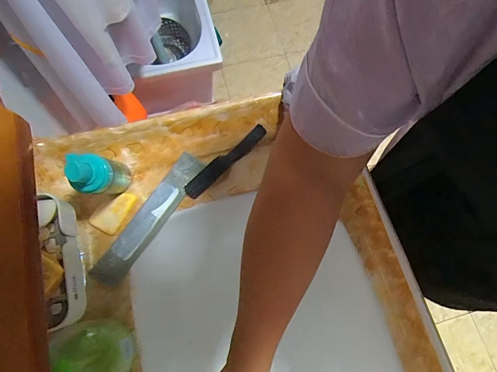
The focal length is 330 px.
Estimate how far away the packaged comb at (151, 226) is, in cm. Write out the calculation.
Edge pixels: (198, 159), (100, 282)
Real span across the line of sight: about 22.4 cm
Span in the image = sqrt((198 - 100)^2 + (282 - 159)^2) = 157 px
Distance = focal length * real span / span in the image = 330 * 22.4 / 157 = 47.1 cm
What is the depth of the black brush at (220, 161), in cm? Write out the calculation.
Edge pixels: (186, 194), (264, 127)
Real span across the line of sight: about 15.6 cm
Span in the image = sqrt((264 - 186)^2 + (194 - 127)^2) = 103 px
Distance = focal length * real span / span in the image = 330 * 15.6 / 103 = 50.0 cm
